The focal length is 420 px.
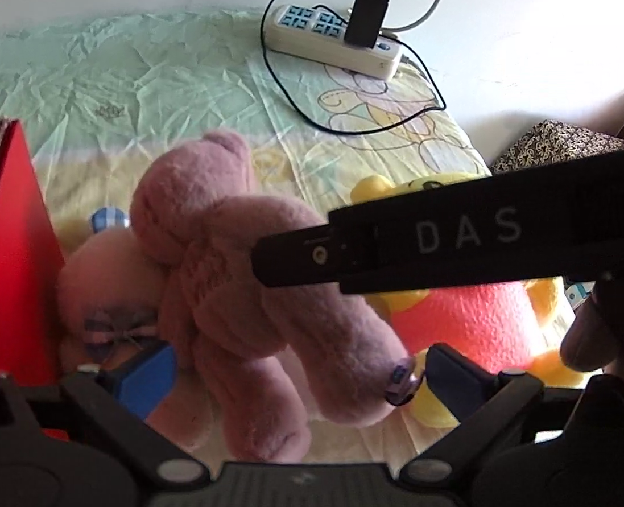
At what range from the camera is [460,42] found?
0.668 m

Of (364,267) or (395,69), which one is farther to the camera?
(395,69)

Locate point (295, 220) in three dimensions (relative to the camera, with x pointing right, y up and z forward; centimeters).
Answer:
(-0.6, 1.3, 16.2)

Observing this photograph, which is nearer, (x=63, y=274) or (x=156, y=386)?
(x=156, y=386)

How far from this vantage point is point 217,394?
182mm

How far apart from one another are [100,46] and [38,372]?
0.424 meters

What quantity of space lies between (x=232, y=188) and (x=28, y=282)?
104 millimetres

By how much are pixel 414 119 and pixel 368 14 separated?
0.131 metres

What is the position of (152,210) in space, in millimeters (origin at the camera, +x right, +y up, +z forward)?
(-69, 19, 174)

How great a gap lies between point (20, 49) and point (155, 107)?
0.817 feet

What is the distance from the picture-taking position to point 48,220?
20.3cm

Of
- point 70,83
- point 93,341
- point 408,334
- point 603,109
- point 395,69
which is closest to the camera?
point 93,341

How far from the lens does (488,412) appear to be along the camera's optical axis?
7.8 centimetres

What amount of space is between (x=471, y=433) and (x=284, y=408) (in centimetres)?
11.1

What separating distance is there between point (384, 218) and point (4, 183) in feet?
0.486

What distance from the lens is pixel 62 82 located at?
36.8cm

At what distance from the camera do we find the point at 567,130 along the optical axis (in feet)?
2.715

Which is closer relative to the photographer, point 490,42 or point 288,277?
point 288,277

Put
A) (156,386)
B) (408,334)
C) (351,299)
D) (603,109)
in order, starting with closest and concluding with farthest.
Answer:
(156,386)
(351,299)
(408,334)
(603,109)

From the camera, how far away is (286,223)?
0.162 metres

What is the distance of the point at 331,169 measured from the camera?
0.362m

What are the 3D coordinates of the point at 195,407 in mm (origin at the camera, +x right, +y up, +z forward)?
(-55, -73, 188)

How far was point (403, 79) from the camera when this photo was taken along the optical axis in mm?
493
